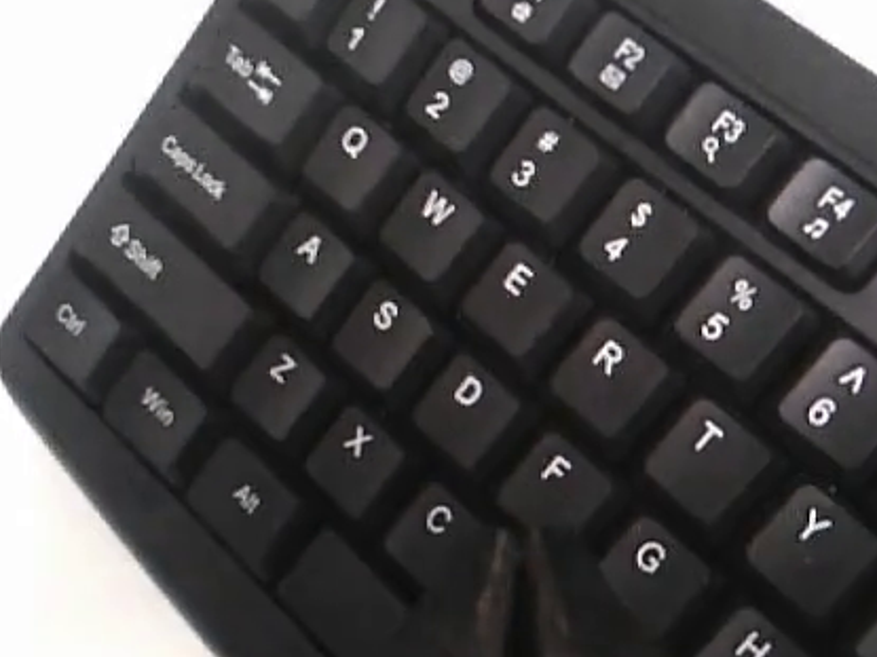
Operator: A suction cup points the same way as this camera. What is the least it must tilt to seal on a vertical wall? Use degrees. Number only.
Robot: 68
